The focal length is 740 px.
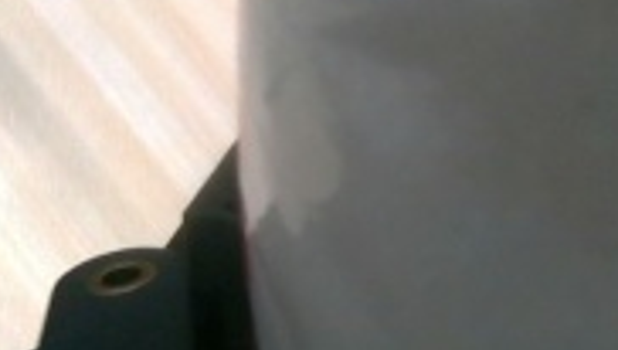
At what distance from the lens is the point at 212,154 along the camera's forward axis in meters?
0.256

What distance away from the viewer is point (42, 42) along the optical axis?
25.5cm

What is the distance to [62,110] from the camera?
240 millimetres

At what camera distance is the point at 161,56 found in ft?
0.906

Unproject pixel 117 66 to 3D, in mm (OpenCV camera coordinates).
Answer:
(-63, -37, 262)

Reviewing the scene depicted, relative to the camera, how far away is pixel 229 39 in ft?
0.986

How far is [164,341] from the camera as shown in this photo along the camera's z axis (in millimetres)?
67

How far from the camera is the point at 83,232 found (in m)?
0.217

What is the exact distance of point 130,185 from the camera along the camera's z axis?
23.4cm

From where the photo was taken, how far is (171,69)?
274 millimetres

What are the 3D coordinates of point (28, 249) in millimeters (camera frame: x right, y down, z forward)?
(-69, 18, 207)
